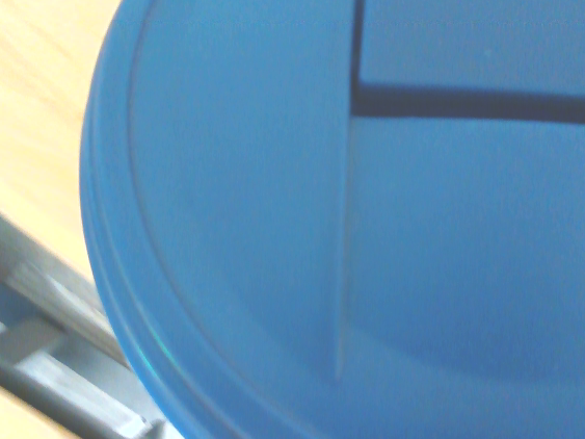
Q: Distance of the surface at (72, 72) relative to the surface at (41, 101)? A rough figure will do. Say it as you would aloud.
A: One inch
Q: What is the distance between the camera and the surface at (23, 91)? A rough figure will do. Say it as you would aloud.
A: Fourteen inches
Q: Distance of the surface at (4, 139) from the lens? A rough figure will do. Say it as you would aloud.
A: Fourteen inches
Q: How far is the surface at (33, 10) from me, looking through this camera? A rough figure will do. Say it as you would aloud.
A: Fifteen inches
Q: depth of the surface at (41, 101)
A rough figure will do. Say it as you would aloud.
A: Fifteen inches
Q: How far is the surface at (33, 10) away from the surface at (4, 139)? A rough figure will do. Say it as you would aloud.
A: Three inches
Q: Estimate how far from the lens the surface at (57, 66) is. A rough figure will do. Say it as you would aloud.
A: Fifteen inches
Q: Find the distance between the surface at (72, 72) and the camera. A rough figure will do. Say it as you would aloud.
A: Fifteen inches
